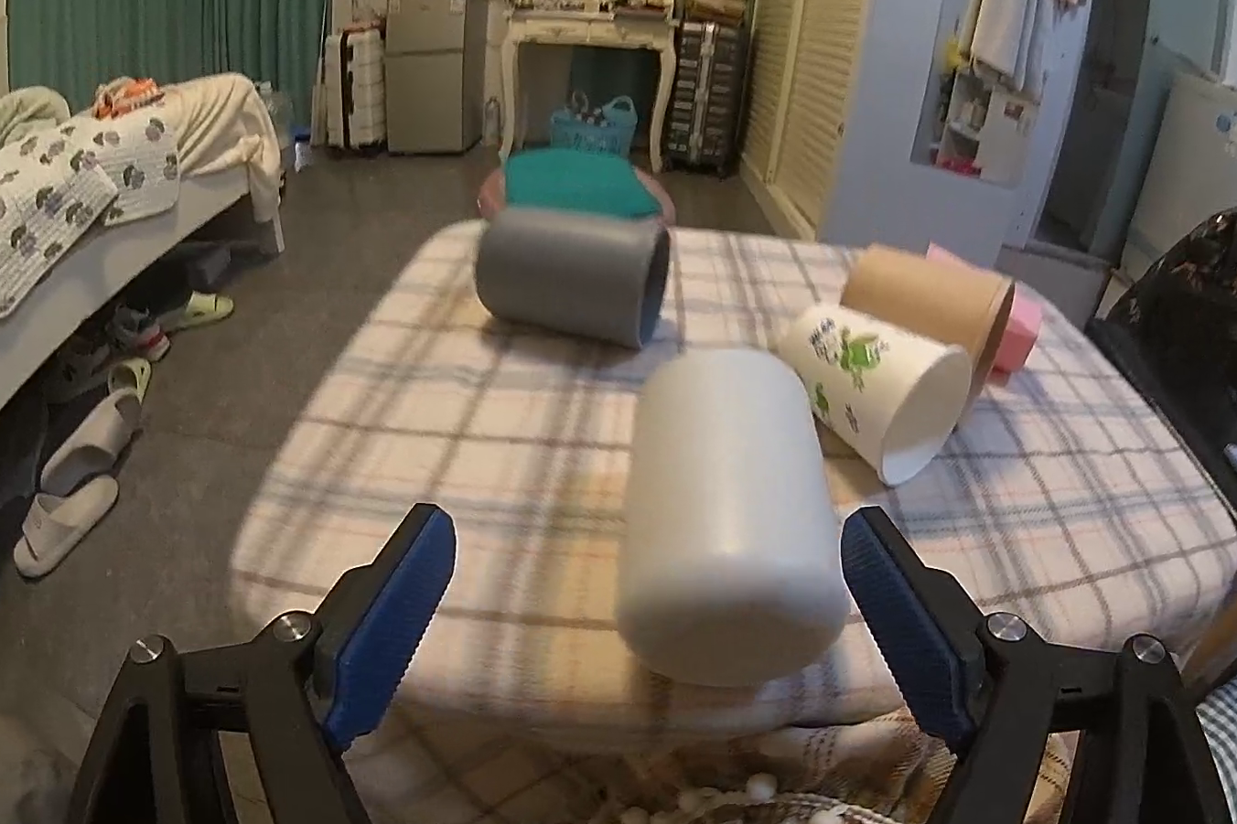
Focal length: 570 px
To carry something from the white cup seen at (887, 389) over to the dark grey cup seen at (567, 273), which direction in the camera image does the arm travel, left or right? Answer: Left
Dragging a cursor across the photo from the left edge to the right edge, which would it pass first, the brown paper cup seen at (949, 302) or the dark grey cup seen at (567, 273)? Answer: The dark grey cup
